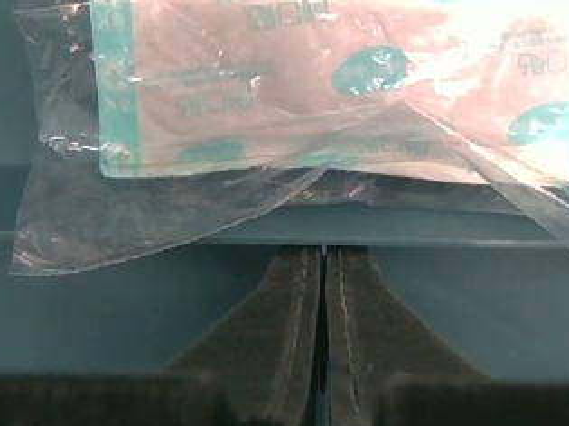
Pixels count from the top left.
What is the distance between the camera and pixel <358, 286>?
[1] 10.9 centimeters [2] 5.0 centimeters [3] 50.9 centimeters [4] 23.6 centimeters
[1]
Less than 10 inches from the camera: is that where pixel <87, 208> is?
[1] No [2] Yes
[2]
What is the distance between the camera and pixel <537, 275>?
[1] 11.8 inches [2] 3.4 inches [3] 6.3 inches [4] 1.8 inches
[3]
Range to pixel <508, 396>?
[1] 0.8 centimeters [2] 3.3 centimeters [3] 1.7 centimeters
[2]
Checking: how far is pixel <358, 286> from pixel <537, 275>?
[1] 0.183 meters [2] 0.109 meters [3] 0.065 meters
[3]
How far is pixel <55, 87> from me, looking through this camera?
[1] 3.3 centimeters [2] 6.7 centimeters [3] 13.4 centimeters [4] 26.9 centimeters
[3]
